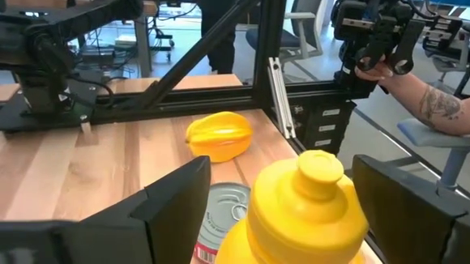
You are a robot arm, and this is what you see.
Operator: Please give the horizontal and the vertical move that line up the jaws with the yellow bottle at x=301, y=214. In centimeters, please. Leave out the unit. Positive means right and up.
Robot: 0.5, -0.8
